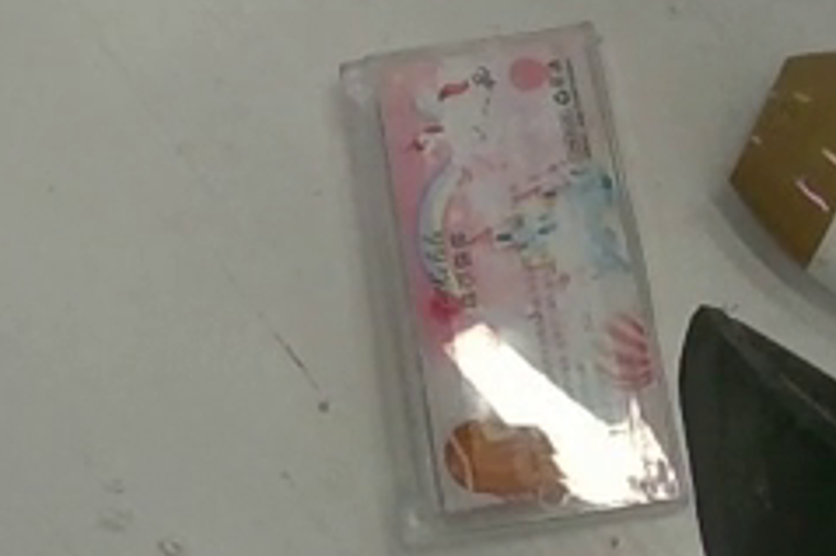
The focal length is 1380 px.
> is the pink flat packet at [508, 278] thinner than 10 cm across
Yes
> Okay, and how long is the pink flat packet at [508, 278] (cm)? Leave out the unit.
11.6
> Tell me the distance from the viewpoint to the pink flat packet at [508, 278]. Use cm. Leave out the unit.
31.3
